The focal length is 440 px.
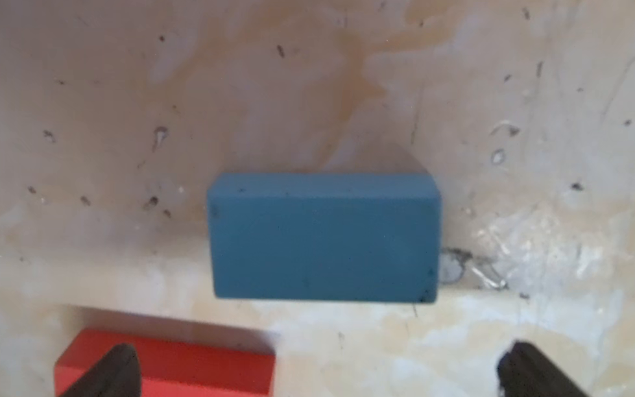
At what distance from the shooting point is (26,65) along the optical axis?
11.3 cm

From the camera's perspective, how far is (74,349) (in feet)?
0.443

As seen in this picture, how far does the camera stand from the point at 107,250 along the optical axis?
0.435 ft

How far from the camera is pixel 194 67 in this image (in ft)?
0.363

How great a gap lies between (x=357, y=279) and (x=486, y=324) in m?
0.046

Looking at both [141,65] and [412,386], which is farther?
[412,386]

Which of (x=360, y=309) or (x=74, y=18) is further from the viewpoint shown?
(x=360, y=309)

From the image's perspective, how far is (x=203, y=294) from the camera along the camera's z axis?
136 millimetres

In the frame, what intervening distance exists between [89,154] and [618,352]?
0.159 metres

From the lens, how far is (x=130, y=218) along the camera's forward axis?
128 mm

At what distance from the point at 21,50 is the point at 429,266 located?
4.64 inches

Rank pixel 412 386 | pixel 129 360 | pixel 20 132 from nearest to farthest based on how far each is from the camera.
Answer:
pixel 129 360 → pixel 20 132 → pixel 412 386

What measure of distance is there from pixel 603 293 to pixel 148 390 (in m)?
0.128

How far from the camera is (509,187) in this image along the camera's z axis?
0.118 metres

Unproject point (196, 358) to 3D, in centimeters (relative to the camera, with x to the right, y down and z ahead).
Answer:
(-3.5, 4.2, 13.7)

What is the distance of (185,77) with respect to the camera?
11.2 cm

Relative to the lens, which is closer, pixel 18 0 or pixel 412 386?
pixel 18 0

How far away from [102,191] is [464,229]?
102 millimetres

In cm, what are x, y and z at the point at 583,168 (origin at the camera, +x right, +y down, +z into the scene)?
(7.0, -0.8, 11.5)

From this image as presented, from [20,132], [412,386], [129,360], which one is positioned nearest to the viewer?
[129,360]

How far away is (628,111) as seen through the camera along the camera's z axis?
10.8 centimetres

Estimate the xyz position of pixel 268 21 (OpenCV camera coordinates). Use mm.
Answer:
(-12, -42, 105)

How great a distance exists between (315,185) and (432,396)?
0.075 m
